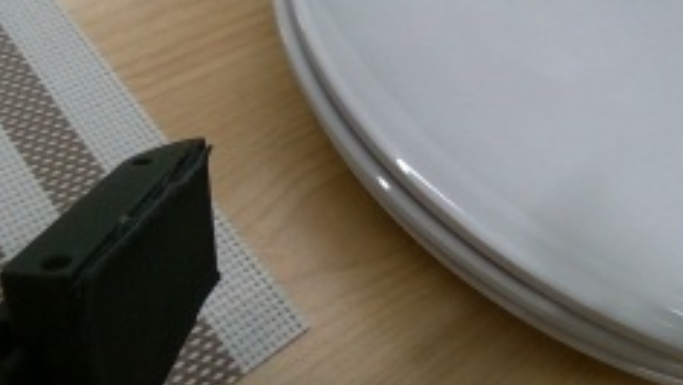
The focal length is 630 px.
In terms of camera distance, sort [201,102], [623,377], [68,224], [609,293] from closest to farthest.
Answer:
[68,224]
[609,293]
[623,377]
[201,102]

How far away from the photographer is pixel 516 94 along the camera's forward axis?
140mm

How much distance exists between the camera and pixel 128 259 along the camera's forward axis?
0.070 m

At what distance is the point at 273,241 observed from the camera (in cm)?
13.3

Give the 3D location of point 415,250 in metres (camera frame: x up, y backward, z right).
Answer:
(-0.012, -0.135, 0.016)

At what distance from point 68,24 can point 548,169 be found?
0.393 ft

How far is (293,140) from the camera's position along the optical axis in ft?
0.482

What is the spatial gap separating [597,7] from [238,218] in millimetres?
108

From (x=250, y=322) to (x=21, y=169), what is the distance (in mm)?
58

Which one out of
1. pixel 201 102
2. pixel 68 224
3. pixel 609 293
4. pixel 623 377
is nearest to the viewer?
pixel 68 224

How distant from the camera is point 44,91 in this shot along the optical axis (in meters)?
0.147

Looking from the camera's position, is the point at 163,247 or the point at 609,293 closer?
the point at 163,247

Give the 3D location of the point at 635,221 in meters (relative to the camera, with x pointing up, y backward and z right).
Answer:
(-0.006, -0.124, 0.060)

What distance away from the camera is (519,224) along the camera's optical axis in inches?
4.28

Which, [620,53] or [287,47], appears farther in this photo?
[620,53]

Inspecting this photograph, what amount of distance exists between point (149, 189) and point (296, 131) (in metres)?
0.072

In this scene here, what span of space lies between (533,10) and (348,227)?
0.075 metres

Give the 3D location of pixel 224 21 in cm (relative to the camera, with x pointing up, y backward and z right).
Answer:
(4.5, -16.5, -3.0)

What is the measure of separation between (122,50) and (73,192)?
0.041m

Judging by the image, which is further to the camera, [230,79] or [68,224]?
[230,79]

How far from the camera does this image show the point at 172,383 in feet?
0.381

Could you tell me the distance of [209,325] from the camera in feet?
0.400

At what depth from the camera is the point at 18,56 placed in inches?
5.94
